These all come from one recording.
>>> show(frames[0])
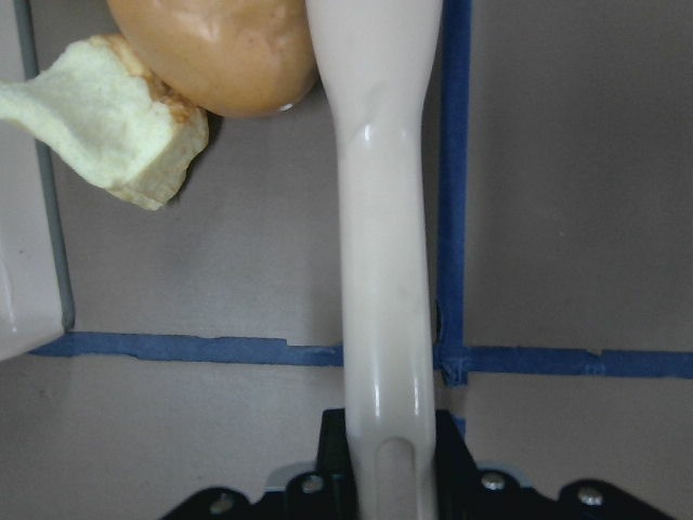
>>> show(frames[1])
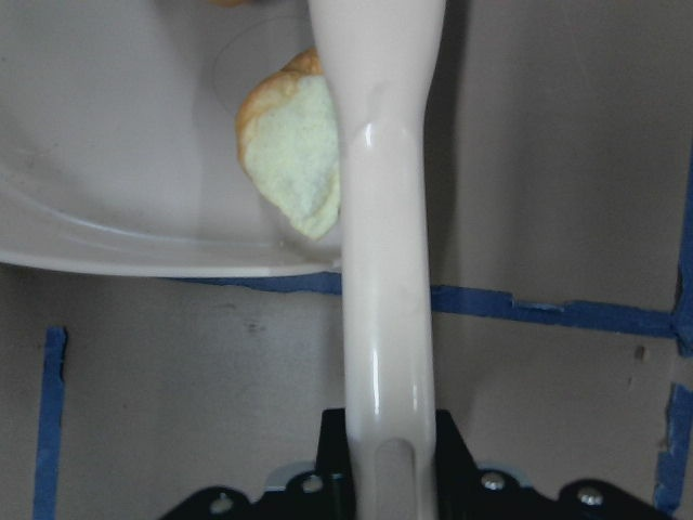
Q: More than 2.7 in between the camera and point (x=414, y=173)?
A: yes
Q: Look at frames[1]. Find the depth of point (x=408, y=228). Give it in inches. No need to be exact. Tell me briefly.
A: Roughly 5 in from the viewpoint.
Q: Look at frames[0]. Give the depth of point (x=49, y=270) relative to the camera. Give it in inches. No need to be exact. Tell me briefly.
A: Roughly 8 in from the viewpoint.
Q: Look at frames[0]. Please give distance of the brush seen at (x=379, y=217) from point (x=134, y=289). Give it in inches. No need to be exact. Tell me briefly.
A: 4 in or so.
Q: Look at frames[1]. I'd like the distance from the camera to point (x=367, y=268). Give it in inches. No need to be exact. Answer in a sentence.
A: That's 5 in.
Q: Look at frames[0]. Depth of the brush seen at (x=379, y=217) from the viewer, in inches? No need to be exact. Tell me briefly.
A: Looks like 5 in.
